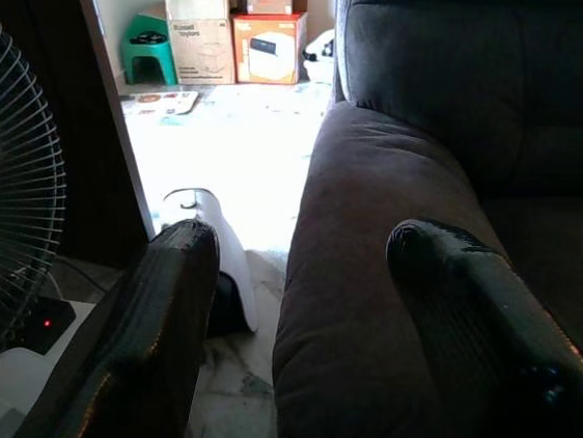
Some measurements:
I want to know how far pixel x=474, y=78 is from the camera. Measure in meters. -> About 0.695m.
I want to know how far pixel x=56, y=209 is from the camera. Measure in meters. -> About 0.368m.
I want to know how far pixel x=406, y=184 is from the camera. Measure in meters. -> About 0.536m.
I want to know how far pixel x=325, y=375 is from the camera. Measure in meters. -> About 0.335m.
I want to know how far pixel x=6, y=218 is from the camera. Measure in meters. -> About 0.316m.
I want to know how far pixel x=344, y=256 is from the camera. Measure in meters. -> About 0.420m.
